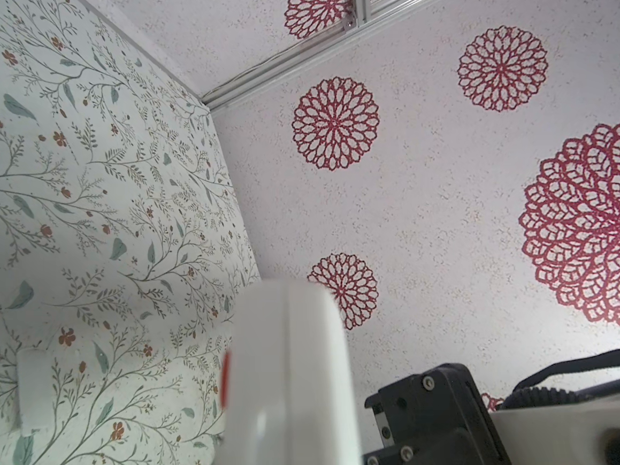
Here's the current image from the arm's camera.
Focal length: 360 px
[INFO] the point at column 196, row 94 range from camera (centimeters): 88.0
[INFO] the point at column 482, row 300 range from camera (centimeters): 80.0
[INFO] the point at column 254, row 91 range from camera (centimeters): 91.5
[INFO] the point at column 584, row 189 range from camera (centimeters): 76.6
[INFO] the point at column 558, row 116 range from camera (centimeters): 78.3
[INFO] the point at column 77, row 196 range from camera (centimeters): 37.0
